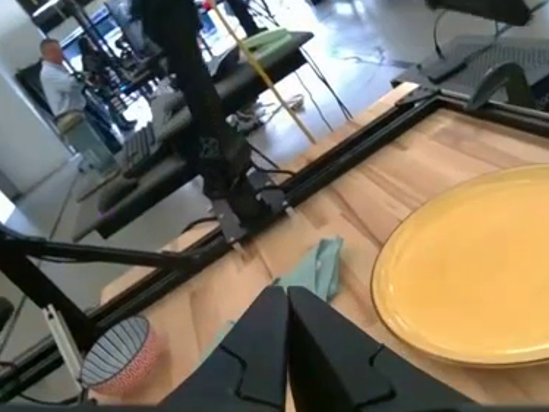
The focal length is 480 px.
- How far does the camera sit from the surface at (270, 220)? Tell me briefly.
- The surface at (270, 220) is at a depth of 805 mm.
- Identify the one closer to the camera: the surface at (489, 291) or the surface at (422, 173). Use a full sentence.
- From the camera's viewpoint, the closer of the surface at (489, 291) and the surface at (422, 173) is the surface at (489, 291).
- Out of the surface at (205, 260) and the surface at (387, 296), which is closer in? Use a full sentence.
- Looking at the surface at (205, 260) and the surface at (387, 296), the camera sits closer to the surface at (387, 296).
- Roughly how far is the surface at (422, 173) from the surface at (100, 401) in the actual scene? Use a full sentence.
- The actual distance between the surface at (422, 173) and the surface at (100, 401) is close to 565 mm.
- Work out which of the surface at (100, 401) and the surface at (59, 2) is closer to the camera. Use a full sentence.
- Of the surface at (100, 401) and the surface at (59, 2), the camera is closer to the surface at (100, 401).
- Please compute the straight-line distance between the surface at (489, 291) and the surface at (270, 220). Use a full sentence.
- The estimated distance from the surface at (270, 220) to the surface at (489, 291) is 409 mm.
